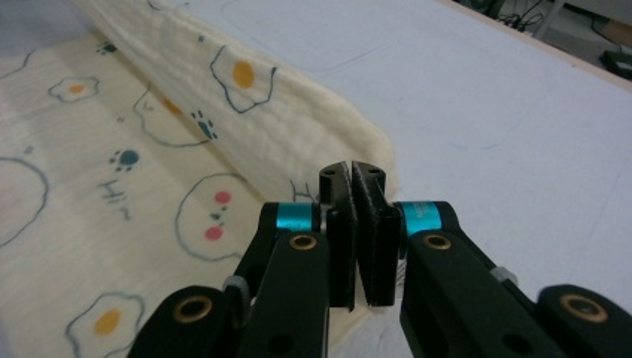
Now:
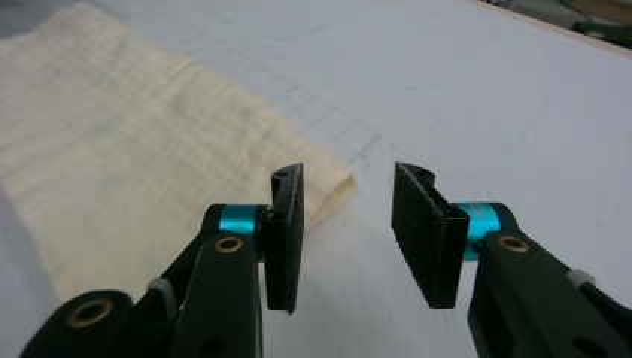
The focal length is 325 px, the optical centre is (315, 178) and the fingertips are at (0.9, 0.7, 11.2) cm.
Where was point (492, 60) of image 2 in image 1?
[552, 118]
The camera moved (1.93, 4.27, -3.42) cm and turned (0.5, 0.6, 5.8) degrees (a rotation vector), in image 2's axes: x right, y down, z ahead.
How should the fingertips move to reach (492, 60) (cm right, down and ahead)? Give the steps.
Same point in image 1: (552, 118)
Lens distortion: small
Without the rotation = (552, 118) rotated by (-0.5, -0.6, -5.8) degrees = (539, 98)
Shift in x = 539 - 492 = 47 px
Pixels from centre = 539 - 315 = 224 px
Depth = (focal length · move right - pixels from centre · move ahead) / shift = (325 · 1.93 - 224 · (-3.42)) / 47 = (627.25 - (-766.08)) / 47 = 1393.33 / 47 = 29.6 cm
Right of the camera ≈ 16.3 cm
Down from the camera ≈ -10.9 cm
From the fingertips = (right, down, depth) - fingertips = (16.3, -10.9, 29.6) - (0.9, 0.7, 11.2) = (15.4, -11.6, 18.4) cm
If I closed now, would that point be between the fingertips? no
